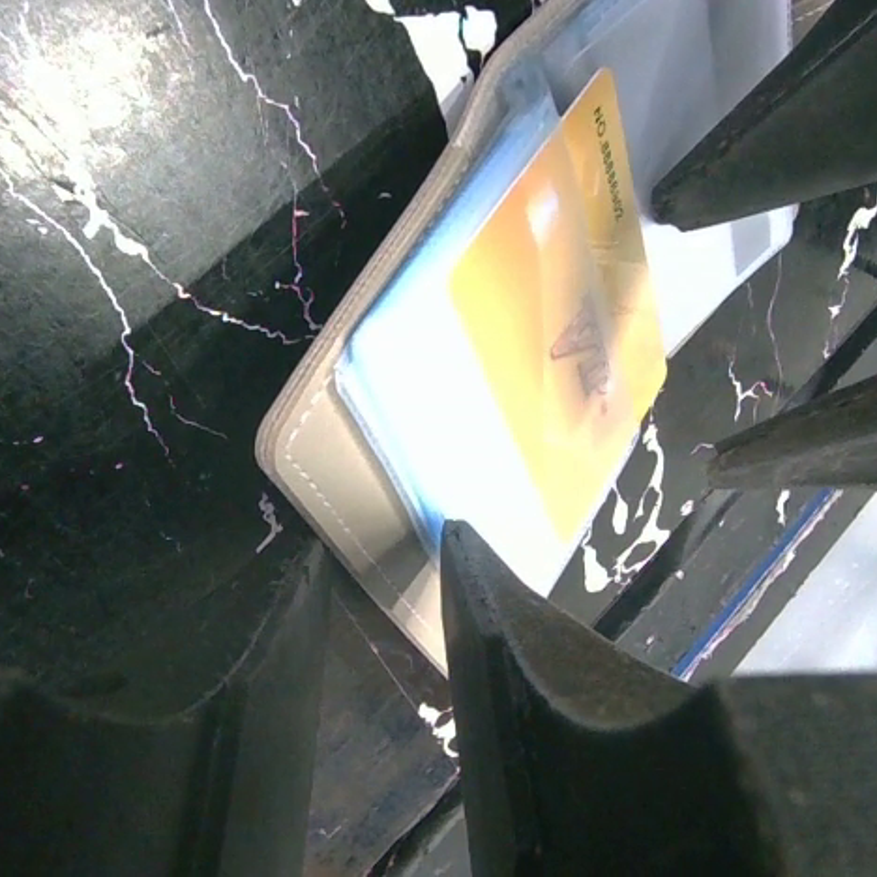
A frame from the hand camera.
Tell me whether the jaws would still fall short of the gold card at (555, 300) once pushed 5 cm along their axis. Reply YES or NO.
NO
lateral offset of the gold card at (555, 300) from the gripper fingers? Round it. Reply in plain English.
Seen from the wrist camera, the gold card at (555, 300) is offset from the fingertips by 3 cm to the right.
